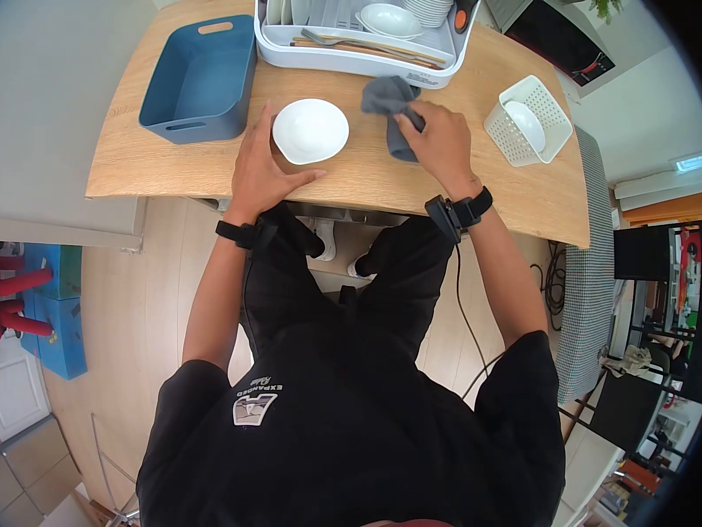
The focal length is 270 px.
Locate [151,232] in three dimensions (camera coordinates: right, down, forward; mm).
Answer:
(-964, -157, 1051)

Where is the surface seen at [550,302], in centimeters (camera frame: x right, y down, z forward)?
(123.7, 23.2, 130.8)

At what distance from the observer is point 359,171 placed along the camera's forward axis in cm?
41.3

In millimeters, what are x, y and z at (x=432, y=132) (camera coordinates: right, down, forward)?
(108, -166, 307)

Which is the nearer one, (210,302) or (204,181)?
(210,302)

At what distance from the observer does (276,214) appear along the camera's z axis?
1.950 ft

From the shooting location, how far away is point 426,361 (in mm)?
1163

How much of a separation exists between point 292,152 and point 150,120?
24.4 centimetres

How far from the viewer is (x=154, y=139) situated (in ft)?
1.19

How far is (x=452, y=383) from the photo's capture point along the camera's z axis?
1170 millimetres

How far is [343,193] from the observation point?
1.367 ft

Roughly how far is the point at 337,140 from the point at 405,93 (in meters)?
0.16

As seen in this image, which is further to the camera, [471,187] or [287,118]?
[287,118]

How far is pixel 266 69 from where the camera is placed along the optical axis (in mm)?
393

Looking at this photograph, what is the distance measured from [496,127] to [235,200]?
0.48 m

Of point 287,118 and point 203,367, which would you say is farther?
point 287,118

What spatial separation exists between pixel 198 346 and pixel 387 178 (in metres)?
0.39

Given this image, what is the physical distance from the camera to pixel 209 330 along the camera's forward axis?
329mm

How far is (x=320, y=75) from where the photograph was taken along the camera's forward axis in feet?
1.35

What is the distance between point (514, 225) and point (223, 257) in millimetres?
520

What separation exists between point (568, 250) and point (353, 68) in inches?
52.31
